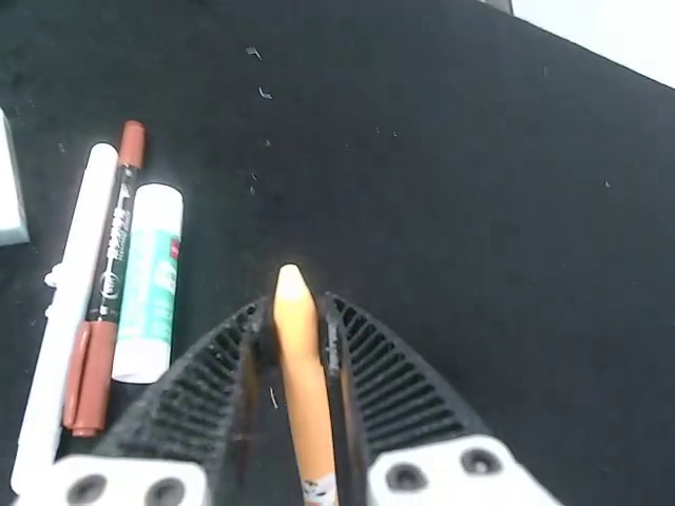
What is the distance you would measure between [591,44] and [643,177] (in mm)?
137

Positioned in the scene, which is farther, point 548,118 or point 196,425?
point 548,118

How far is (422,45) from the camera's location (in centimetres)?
33.8

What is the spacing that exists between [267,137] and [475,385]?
0.542ft

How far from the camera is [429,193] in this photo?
27.7 centimetres

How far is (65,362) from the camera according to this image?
0.557 feet

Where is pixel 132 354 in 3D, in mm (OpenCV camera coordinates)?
(-71, 39, 173)

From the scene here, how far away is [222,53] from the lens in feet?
0.906

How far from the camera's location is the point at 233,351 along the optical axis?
111 millimetres

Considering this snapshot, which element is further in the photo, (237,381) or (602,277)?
(602,277)

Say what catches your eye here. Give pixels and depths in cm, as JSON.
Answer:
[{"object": "orange pen", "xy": [306, 411], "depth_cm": 13.2}]

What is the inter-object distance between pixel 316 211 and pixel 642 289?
8.17 inches

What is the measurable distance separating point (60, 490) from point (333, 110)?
24.6cm

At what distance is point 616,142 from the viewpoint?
1.162ft

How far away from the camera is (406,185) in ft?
0.902

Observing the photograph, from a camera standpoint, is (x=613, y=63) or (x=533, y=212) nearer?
(x=533, y=212)

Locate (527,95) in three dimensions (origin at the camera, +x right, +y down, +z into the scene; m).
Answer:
(0.142, -0.109, 0.348)

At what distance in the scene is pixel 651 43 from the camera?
1.323 feet
